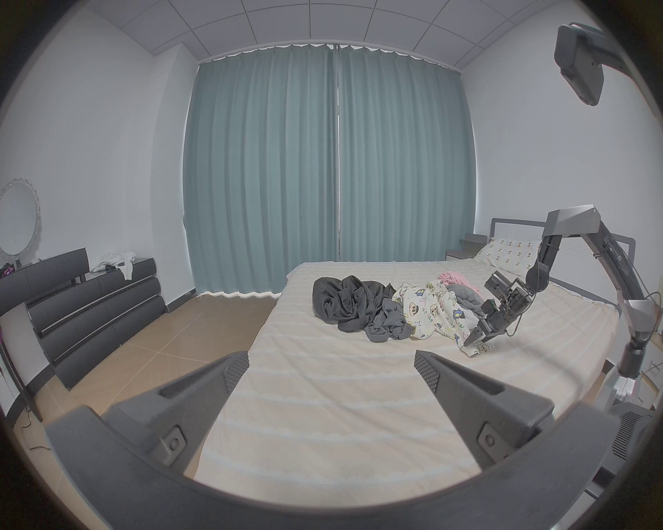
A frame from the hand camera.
Between pixel x=242, y=415 and pixel x=247, y=109, the one closer to the camera is pixel x=242, y=415.
Between pixel x=215, y=277 and pixel x=170, y=254, the one closer to the camera is pixel x=170, y=254.
Between pixel x=459, y=232 and pixel x=385, y=263, the one closer to the camera is pixel x=385, y=263.
The picture puts pixel x=317, y=206 at a depth of 5 ft.
The Euclidean distance from pixel x=247, y=109 to pixel x=385, y=263 measures 7 ft.
